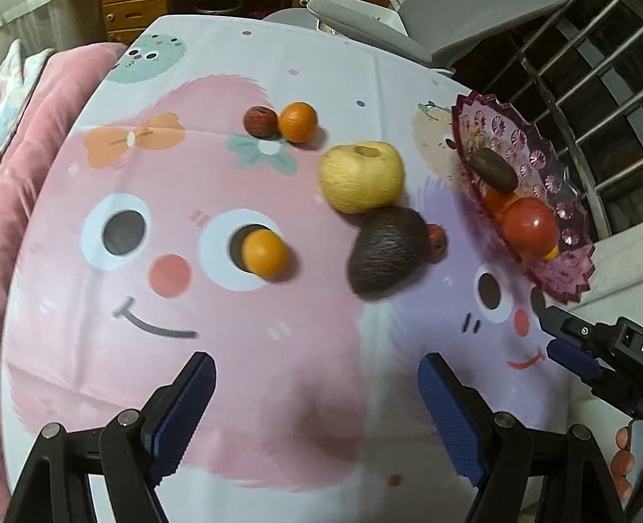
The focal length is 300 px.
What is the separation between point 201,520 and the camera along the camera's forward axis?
155 mm

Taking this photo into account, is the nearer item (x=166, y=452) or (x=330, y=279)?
(x=166, y=452)

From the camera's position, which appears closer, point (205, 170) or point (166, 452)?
point (166, 452)

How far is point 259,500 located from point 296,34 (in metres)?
0.544

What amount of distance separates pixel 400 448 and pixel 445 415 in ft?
0.572

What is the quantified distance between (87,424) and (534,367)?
1.513 ft

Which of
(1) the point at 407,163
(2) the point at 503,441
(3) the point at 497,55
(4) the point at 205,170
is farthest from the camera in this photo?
(3) the point at 497,55

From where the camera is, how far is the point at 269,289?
0.752 ft

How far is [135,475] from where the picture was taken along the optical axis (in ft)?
0.153

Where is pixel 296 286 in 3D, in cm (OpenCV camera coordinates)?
(-2.0, 1.9, 23.6)

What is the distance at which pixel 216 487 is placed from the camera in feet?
0.557

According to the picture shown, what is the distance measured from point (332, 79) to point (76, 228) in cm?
32.7

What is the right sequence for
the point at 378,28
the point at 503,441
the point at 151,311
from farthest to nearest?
1. the point at 378,28
2. the point at 151,311
3. the point at 503,441

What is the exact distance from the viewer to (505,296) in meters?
0.297

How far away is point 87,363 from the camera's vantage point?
171mm

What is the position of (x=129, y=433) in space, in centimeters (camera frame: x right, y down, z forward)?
(-5.2, 4.6, 6.0)

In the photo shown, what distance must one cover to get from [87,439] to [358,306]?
21.4 cm

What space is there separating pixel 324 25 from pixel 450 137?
319mm

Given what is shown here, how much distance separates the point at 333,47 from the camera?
35.6cm

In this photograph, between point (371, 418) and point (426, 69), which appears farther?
point (426, 69)

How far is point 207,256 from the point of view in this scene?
22.4 centimetres

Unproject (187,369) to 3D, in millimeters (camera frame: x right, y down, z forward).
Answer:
(-48, 38, 95)

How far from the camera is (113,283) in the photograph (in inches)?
7.70
